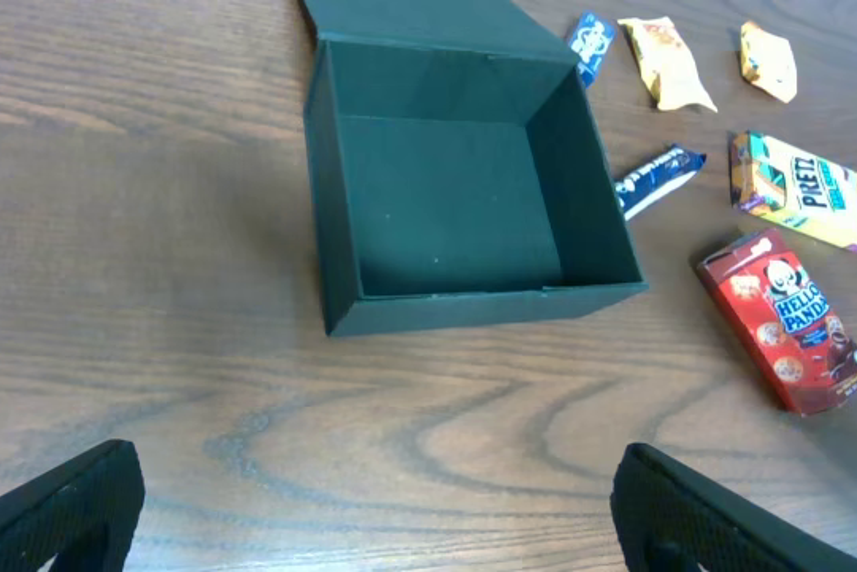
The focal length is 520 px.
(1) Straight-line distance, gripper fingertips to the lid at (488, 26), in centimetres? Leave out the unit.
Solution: 40
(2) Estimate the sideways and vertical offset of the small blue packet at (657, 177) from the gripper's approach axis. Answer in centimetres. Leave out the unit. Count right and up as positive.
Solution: [25, -4]
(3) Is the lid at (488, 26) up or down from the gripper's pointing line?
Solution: up
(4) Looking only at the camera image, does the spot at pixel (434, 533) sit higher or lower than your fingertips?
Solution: lower
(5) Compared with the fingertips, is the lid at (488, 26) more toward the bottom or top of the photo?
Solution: top
